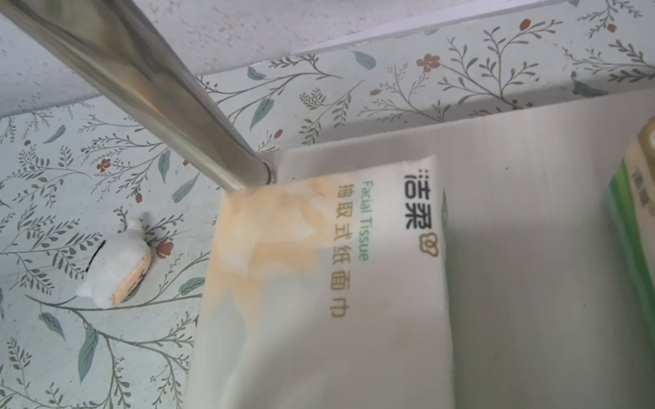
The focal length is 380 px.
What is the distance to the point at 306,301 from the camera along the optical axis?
12.0cm

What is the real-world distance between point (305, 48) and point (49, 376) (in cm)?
34.4

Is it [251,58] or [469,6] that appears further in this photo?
[251,58]

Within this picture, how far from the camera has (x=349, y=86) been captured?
1.096 ft

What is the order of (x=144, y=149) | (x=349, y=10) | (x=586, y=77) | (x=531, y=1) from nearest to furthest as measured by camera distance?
1. (x=586, y=77)
2. (x=531, y=1)
3. (x=349, y=10)
4. (x=144, y=149)

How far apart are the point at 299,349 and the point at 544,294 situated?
0.349 ft

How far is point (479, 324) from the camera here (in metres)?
0.152

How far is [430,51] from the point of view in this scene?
31.8 centimetres

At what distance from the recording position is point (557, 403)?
0.129m

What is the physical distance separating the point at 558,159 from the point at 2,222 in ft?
1.620

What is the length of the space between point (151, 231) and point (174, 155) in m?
0.071

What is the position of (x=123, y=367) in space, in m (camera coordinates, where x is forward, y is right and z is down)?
(0.291, -0.146, 0.112)

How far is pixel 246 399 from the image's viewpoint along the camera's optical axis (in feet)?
0.369

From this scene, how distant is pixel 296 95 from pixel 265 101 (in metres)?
0.030

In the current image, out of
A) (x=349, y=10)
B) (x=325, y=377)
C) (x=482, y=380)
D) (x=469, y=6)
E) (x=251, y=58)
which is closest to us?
(x=325, y=377)

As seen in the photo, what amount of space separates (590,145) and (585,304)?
0.241ft

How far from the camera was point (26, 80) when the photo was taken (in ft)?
1.557

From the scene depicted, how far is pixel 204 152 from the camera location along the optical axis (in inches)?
7.75

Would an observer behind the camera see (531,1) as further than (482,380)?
Yes

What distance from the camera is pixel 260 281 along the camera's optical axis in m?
0.130

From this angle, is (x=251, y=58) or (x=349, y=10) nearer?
(x=349, y=10)

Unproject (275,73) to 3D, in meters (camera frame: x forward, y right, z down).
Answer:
(0.375, -0.045, -0.112)

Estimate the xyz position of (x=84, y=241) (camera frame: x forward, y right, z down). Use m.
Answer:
(0.365, -0.210, 0.033)
